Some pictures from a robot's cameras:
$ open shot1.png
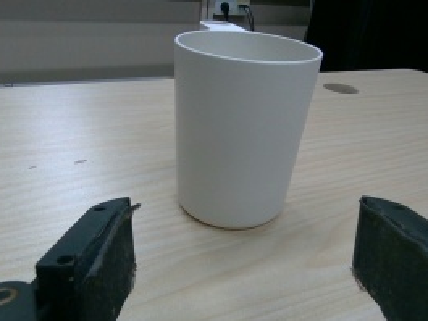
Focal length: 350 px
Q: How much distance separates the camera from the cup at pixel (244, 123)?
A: 6.5in
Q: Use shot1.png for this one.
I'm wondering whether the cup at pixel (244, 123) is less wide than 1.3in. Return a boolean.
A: False
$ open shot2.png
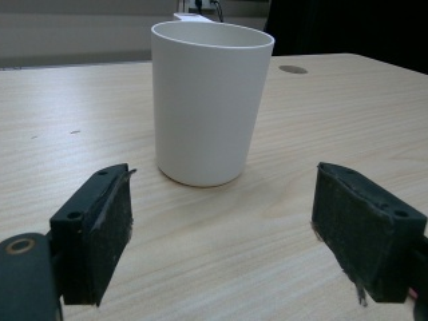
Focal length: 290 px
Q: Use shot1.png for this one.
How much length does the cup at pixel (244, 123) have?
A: 4.6in
